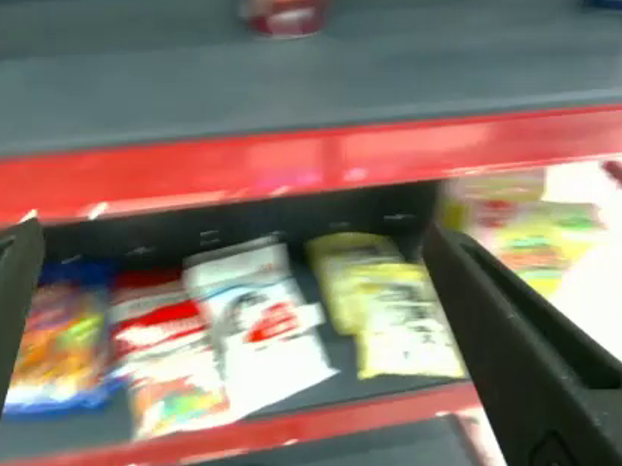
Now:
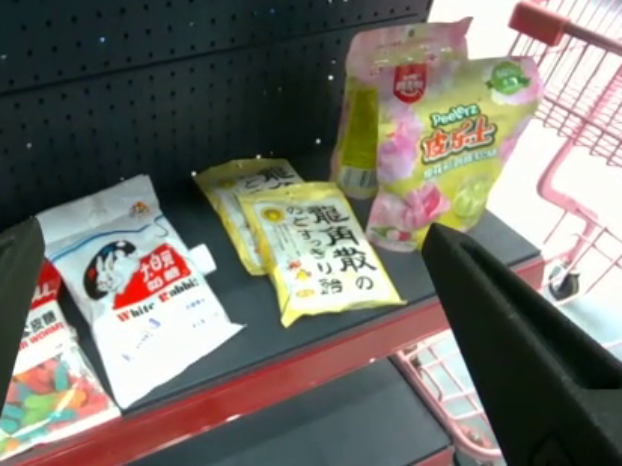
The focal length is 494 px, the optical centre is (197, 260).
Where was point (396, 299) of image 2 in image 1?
[456, 373]
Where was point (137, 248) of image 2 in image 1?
[267, 299]
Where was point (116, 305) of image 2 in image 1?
[244, 341]
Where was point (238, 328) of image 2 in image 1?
[333, 372]
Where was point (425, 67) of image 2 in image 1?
[508, 203]
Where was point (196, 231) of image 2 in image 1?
[306, 289]
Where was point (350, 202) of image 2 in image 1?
[432, 285]
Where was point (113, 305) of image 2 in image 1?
[242, 340]
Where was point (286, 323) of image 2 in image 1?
[363, 377]
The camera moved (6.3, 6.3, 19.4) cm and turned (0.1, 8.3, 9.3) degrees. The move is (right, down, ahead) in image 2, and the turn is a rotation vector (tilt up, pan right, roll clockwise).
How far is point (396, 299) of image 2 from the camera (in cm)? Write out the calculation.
In image 1: (456, 373)
Lens distortion: small
Without the rotation = (456, 373) rotated by (-0.1, -8.3, -9.3) degrees = (385, 332)
Shift in y = 332 − 299 = 33 px
Pixels from centre = 332 − 260 = 72 px
Depth = (focal length × move down − pixels from centre × move ahead) ÷ shift = (494 × 6.3 − 72 × 19.4) ÷ 33 = (3112.2 − 1396.8) ÷ 33 = 1715.4 ÷ 33 = 52.0 cm
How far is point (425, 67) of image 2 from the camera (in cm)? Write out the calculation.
In image 1: (508, 203)
Lens distortion: small
Without the rotation = (508, 203) rotated by (-0.1, -8.3, -9.3) degrees = (404, 168)
Shift in y = 168 − 67 = 101 px
Pixels from centre = 168 − 260 = -92 px
Depth = (focal length × move down − pixels from centre × move ahead) ÷ shift = (494 × 6.3 − (-92) × 19.4) ÷ 101 = (3112.2 − (-1784.8)) ÷ 101 = 4897 ÷ 101 = 48.5 cm
